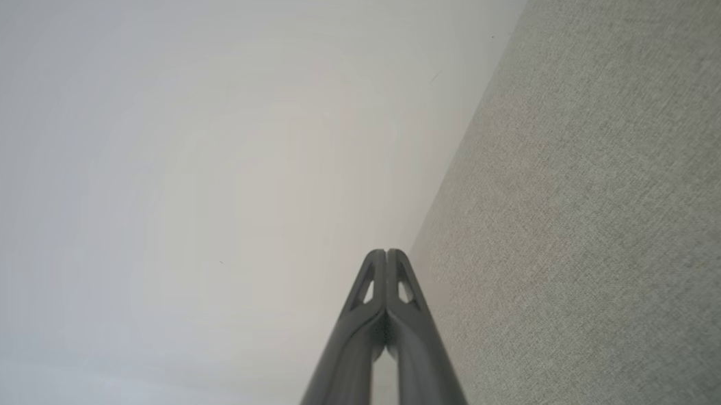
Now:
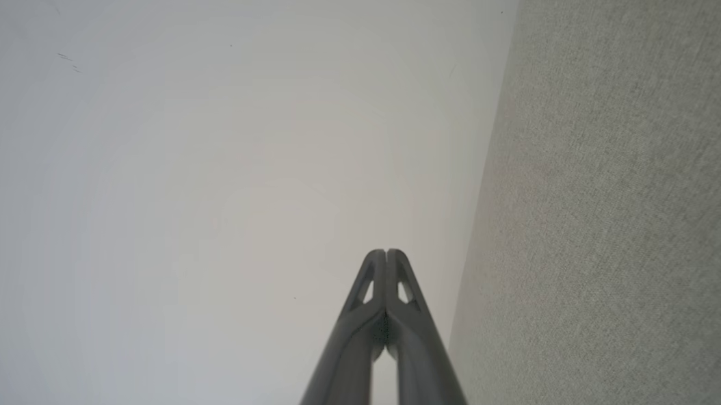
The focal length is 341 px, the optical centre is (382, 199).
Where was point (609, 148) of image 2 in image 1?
[569, 174]
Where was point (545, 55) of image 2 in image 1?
[530, 81]
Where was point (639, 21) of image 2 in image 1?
[620, 70]
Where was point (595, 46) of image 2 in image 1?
[577, 84]
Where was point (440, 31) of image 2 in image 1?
[434, 36]
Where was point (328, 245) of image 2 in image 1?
[273, 217]
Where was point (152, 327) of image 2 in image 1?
[57, 265]
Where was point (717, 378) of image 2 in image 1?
[620, 381]
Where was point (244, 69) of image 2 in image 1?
[229, 16]
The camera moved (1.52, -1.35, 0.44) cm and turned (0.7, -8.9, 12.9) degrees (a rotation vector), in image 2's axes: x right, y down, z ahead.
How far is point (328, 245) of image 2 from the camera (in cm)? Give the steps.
Same point in image 1: (273, 217)
Lens distortion: small
Without the rotation = (273, 217) rotated by (-0.7, 8.9, -12.9) degrees = (335, 238)
Shift in x = 335 − 328 = 7 px, too small to triangulate
Estimated depth ≈ 71.6 cm
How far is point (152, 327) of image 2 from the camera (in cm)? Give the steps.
Same point in image 1: (57, 265)
Lens distortion: too large to triangulate
Estimated depth ≈ 80.5 cm
